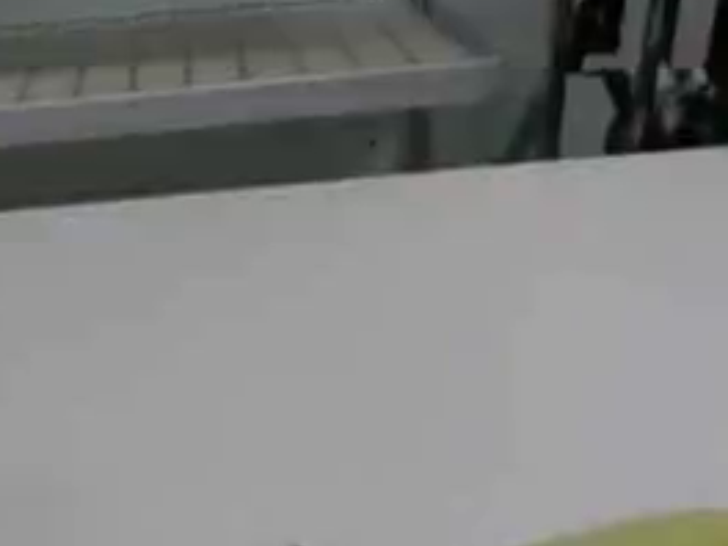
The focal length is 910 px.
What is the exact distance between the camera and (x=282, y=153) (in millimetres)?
1295

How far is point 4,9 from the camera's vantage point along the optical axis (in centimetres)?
117.4

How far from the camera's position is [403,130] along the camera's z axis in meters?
1.305

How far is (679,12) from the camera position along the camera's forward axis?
1.099 metres
